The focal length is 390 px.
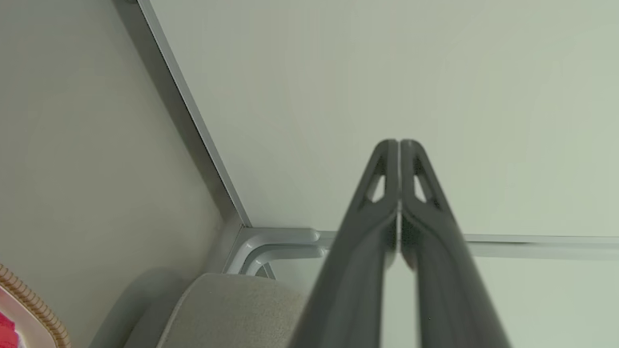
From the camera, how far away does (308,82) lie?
0.649 metres

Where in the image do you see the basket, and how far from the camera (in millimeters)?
[46,328], 431 millimeters

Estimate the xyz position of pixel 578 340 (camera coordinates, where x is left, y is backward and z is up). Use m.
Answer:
(-0.702, -0.946, -0.448)

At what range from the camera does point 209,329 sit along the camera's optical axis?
0.634m

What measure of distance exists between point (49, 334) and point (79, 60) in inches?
14.81

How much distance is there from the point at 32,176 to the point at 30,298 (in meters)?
0.217

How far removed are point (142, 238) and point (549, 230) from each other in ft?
2.559

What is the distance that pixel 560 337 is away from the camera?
954mm

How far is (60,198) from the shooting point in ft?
1.982

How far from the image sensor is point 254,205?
923mm

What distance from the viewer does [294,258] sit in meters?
1.014

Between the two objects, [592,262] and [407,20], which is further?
[592,262]

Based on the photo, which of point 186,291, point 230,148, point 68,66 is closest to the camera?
point 68,66

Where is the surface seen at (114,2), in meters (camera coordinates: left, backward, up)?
(0.313, -0.664, 0.279)

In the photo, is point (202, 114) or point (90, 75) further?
point (202, 114)

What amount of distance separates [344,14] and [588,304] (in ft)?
2.807

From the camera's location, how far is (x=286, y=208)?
0.906 m

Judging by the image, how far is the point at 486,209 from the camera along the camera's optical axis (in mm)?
748
